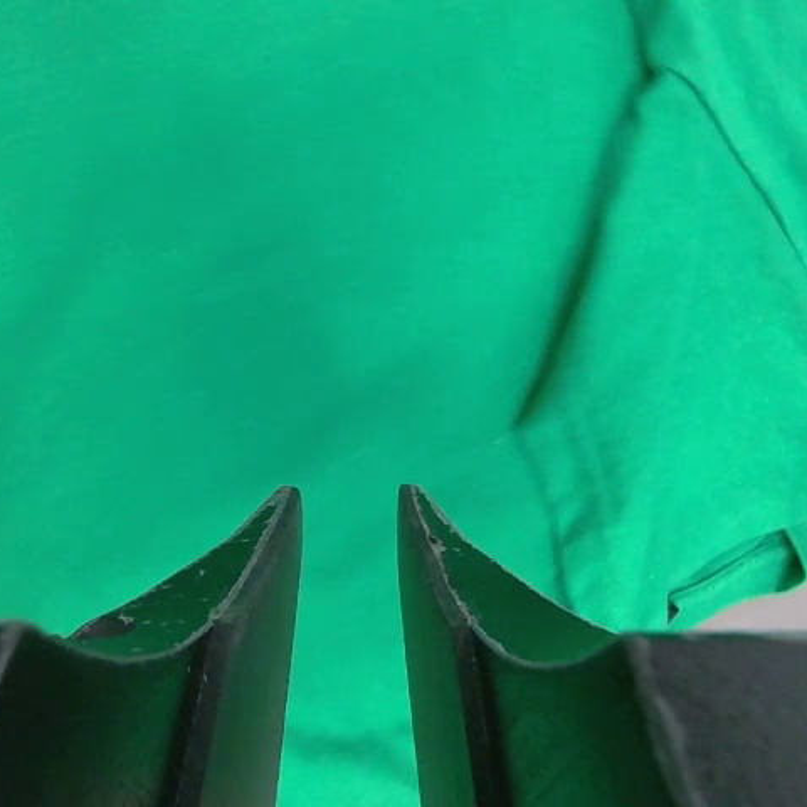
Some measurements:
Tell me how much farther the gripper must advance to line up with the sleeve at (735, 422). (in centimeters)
7.3
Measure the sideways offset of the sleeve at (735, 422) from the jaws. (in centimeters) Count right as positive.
+14.3
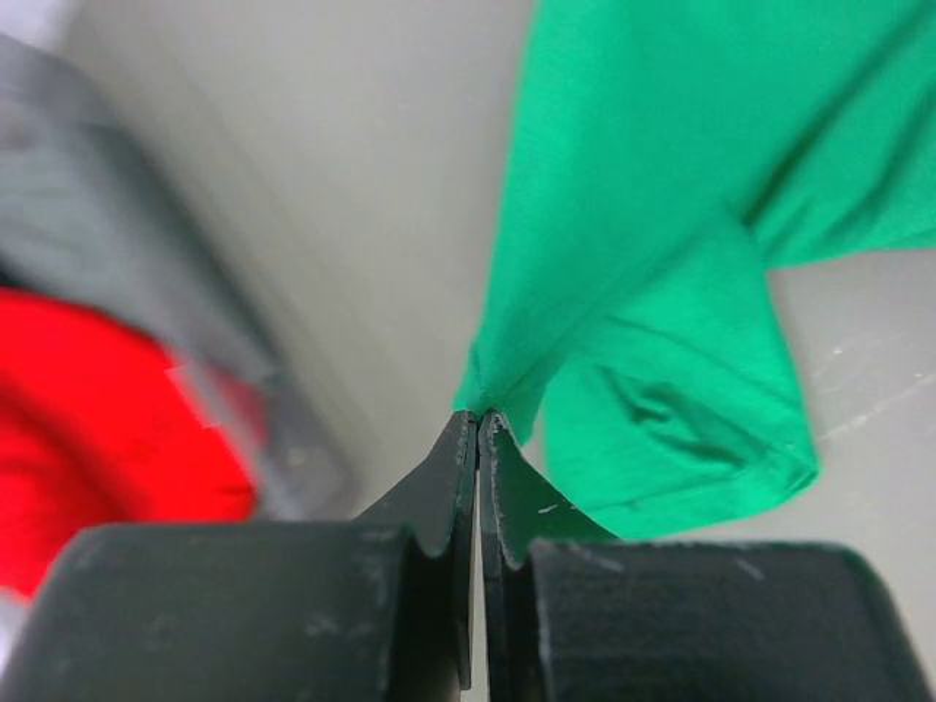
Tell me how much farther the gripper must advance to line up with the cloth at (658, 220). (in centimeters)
11.4
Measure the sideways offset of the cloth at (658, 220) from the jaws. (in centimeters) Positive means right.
+7.4
